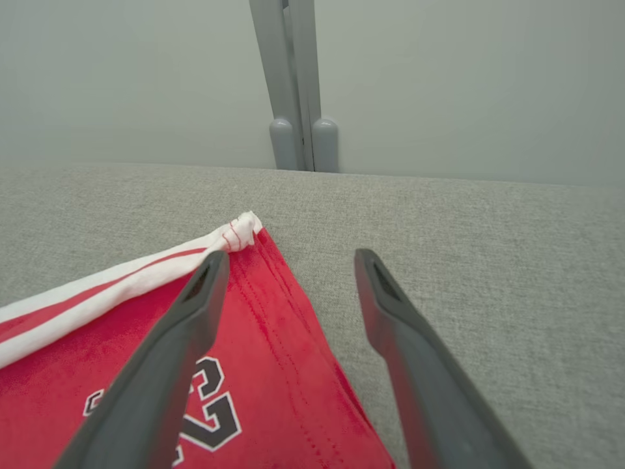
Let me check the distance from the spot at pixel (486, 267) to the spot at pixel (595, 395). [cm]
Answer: 7.1 cm
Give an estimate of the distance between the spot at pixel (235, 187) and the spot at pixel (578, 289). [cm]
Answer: 22.0 cm
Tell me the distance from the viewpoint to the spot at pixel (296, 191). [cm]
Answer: 24.1 cm
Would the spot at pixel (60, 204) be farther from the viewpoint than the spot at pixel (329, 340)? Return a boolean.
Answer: true
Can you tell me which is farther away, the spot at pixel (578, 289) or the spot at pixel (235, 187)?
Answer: the spot at pixel (235, 187)
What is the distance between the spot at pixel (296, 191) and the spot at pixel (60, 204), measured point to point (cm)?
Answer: 19.9 cm
